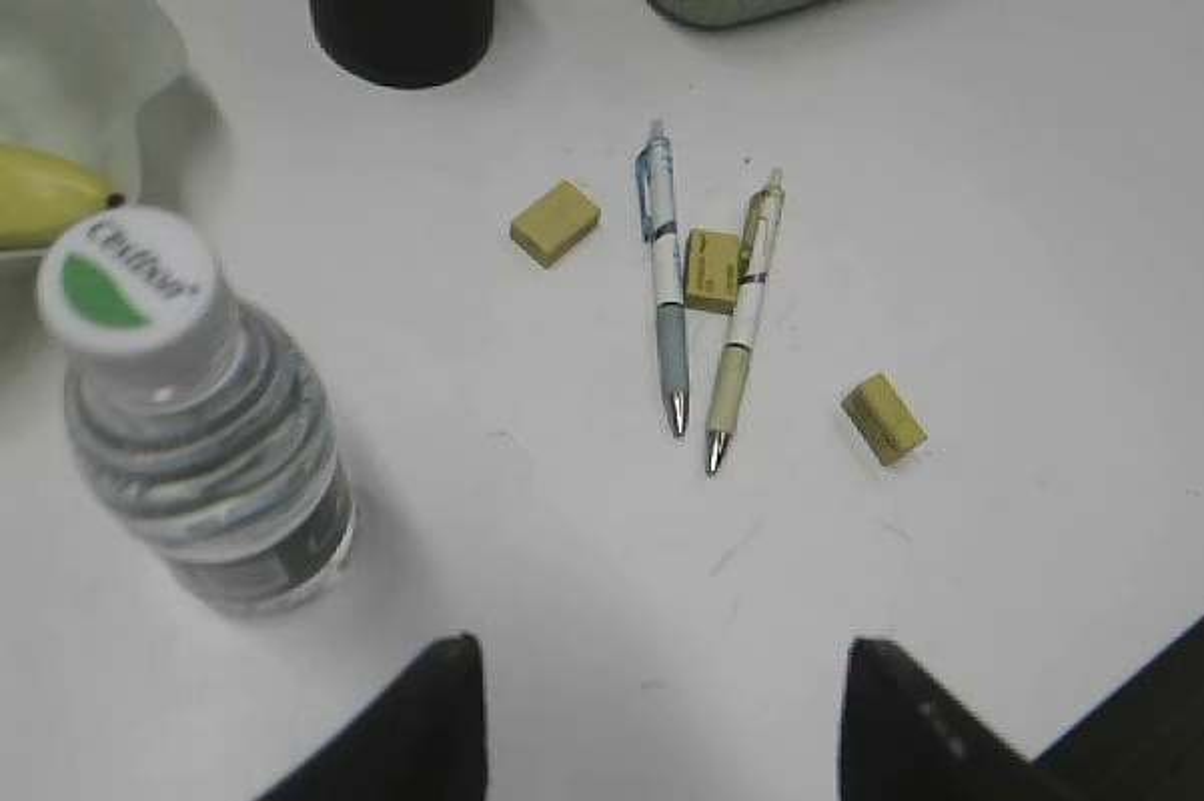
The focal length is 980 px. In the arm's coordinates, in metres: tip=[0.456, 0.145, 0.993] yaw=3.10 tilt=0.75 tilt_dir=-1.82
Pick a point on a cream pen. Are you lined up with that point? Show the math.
Cream pen: at (740, 327)
Spot straight below the gripper: (522, 781)
Offset right in the image: about 0.078 m
Offset up in the image: about 0.174 m
Image right, in the arm's axes = (cos(yaw), sin(yaw)) = (cos(3.10), sin(3.10)) = (-0.999, 0.042)
Image up, in the arm's axes = (-sin(yaw), cos(yaw)) = (-0.042, -0.999)
Move = offset right * image right + offset up * image up = 0.078 * (-0.999, 0.042) + 0.174 * (-0.042, -0.999) = (-0.085, -0.171) m
Target = tip + move = (0.456, 0.145) + (-0.085, -0.171) = (0.371, -0.026) m
Distance to move = sqrt((-0.085)^2 + (-0.171)^2) = 0.191 m
Lined up (within 0.02 m)? 0.191 >= 0.02, so no
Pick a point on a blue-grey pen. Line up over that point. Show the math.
Blue-grey pen: at (662, 281)
Spot straight below the gripper: (522, 781)
Offset right in the image: about 0.046 m
Offset up in the image: about 0.192 m
Image right, in the arm's axes = (cos(yaw), sin(yaw)) = (cos(3.10), sin(3.10)) = (-0.999, 0.042)
Image up, in the arm's axes = (-sin(yaw), cos(yaw)) = (-0.042, -0.999)
Move = offset right * image right + offset up * image up = 0.046 * (-0.999, 0.042) + 0.192 * (-0.042, -0.999) = (-0.054, -0.190) m
Target = tip + move = (0.456, 0.145) + (-0.054, -0.190) = (0.402, -0.045) m
Distance to move = sqrt((-0.054)^2 + (-0.190)^2) = 0.198 m
Lined up before the move (within 0.02 m)? 0.198 >= 0.02, so no
